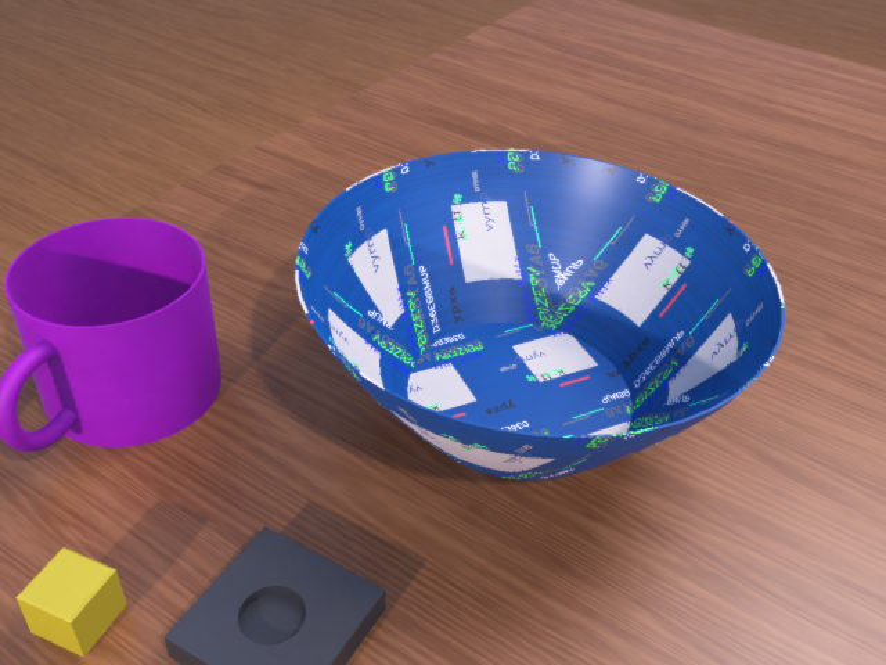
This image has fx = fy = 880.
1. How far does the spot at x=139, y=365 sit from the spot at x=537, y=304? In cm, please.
24.6 centimetres
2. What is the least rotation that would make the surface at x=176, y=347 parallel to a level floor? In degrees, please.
90 degrees
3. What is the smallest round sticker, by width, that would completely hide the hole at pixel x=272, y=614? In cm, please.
2.9 centimetres
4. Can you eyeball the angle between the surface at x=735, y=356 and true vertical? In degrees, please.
31 degrees
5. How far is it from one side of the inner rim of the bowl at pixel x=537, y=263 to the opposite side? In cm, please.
24.4 centimetres
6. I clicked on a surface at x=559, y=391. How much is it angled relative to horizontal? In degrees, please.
0 degrees
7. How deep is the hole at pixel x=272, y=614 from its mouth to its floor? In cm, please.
0.6 centimetres
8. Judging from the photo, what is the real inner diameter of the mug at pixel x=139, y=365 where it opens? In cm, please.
9.5 centimetres
